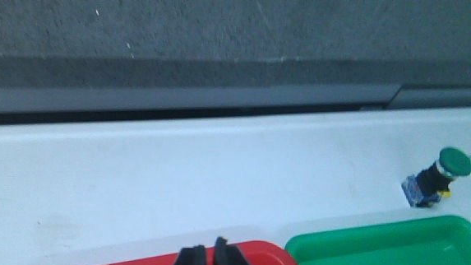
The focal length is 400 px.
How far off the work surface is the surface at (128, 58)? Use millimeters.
About 96mm.
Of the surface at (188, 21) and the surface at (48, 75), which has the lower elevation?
The surface at (48, 75).
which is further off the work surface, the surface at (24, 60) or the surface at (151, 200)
The surface at (24, 60).
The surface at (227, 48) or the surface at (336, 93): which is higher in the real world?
The surface at (227, 48).
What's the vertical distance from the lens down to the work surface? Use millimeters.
About 367mm.
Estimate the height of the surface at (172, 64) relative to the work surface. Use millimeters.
About 90mm.
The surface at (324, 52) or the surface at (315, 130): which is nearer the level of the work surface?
The surface at (315, 130).
